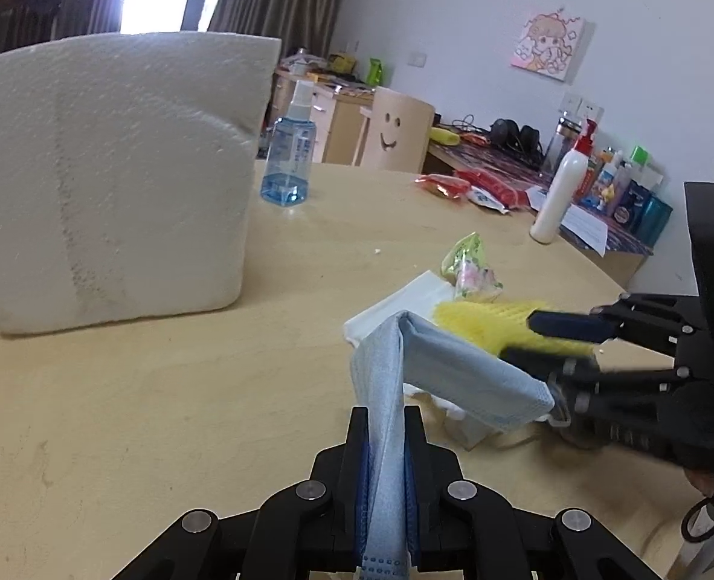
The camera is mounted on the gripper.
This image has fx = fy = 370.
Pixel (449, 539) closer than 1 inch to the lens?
no
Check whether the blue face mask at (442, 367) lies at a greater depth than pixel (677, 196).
no
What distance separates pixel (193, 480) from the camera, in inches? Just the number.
5.2
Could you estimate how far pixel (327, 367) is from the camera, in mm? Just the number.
204
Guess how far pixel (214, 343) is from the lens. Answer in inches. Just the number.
7.8
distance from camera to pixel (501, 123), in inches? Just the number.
43.2
